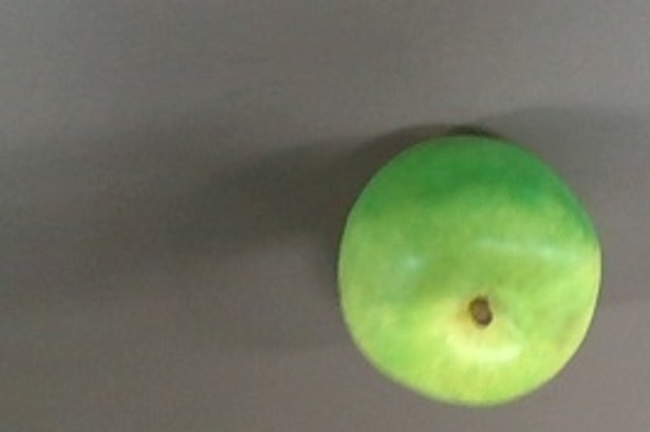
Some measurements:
Any idea how wide the apple at (x=467, y=262) is? (Unit: cm)
Answer:
7.9 centimeters.
